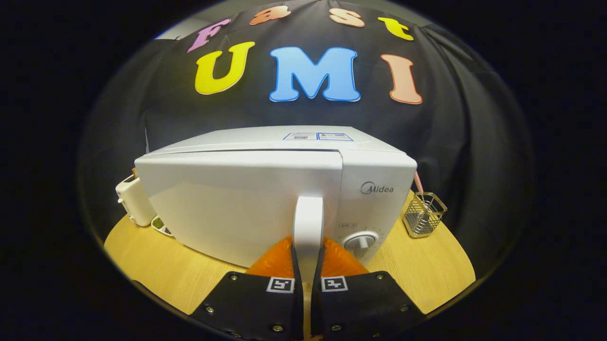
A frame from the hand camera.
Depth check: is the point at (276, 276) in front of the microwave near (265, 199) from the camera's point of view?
Yes.

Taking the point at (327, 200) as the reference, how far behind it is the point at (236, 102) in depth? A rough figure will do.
By about 385 millimetres.

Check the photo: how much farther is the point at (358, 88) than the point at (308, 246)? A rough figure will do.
Around 357 millimetres, I think.

